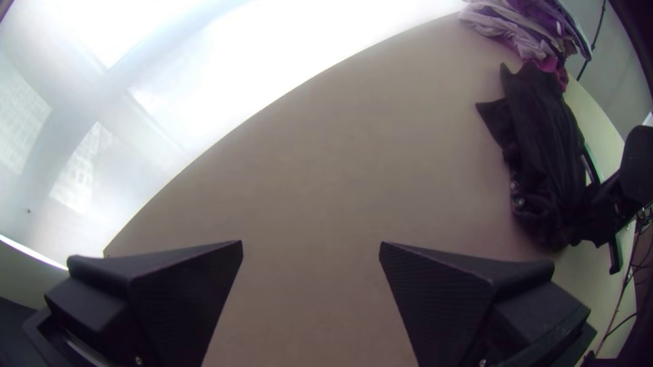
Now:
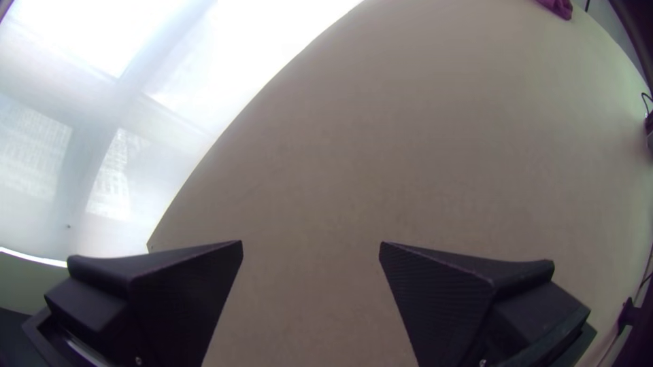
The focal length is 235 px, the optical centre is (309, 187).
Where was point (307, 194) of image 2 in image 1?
[279, 238]
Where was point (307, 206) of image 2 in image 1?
[278, 251]
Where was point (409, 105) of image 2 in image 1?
[397, 163]
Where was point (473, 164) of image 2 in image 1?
[450, 230]
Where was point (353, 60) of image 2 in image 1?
[347, 106]
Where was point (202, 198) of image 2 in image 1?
[168, 218]
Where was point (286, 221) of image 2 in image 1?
[254, 261]
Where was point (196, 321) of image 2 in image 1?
on the gripper
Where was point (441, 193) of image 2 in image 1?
hidden
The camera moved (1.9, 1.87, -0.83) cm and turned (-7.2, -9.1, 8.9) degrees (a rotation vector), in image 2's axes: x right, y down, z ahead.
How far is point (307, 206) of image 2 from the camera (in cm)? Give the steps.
Match in image 1: (278, 251)
Lens distortion: small
With the camera's turn undone = (278, 251) rotated by (7.2, 9.1, -8.9) degrees = (323, 221)
Shift in x = 323 - 307 = 16 px
Pixels from centre = 323 - 309 = 14 px
Depth = (focal length × move right - pixels from centre × move ahead) / shift = (235 × 1.9 - 14 × (-0.83)) / 16 = (446.5 - (-11.62)) / 16 = 458.12 / 16 = 28.6 cm
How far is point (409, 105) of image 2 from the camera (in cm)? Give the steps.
Match in image 1: (397, 163)
Lens distortion: too large to triangulate
Estimated depth ≈ 26.4 cm
